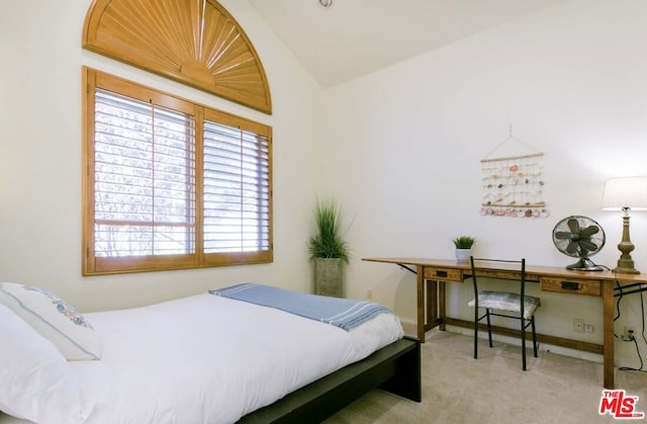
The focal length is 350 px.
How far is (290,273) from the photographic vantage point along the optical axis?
427 cm

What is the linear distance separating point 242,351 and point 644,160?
3184 mm

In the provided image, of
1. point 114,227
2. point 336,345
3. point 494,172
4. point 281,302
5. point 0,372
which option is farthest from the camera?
point 494,172

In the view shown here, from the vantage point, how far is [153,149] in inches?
120

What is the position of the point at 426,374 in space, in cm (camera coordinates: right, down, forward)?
(73, 116, 251)

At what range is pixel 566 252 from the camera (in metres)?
2.77

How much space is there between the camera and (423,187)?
3.83 m

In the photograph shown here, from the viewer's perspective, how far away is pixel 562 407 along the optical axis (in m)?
2.06

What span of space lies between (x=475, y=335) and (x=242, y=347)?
2.07m

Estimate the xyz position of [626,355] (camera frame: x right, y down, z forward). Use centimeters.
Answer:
(234, 111, 271)

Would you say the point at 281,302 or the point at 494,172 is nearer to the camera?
the point at 281,302

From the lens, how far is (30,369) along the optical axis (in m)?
1.01

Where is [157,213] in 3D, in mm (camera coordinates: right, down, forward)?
(-1455, 9, 3068)

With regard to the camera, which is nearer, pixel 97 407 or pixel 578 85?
pixel 97 407

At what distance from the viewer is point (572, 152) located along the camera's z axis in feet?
9.71

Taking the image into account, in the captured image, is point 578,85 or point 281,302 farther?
point 578,85

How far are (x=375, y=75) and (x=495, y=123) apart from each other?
5.20 feet

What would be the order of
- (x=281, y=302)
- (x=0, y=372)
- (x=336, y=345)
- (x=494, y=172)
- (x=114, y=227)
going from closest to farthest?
1. (x=0, y=372)
2. (x=336, y=345)
3. (x=281, y=302)
4. (x=114, y=227)
5. (x=494, y=172)

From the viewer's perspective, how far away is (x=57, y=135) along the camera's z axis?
2.57 metres

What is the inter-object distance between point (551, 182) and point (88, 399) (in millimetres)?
3461

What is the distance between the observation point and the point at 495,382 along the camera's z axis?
7.88ft

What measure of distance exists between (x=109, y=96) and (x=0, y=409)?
250cm

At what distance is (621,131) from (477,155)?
3.56ft
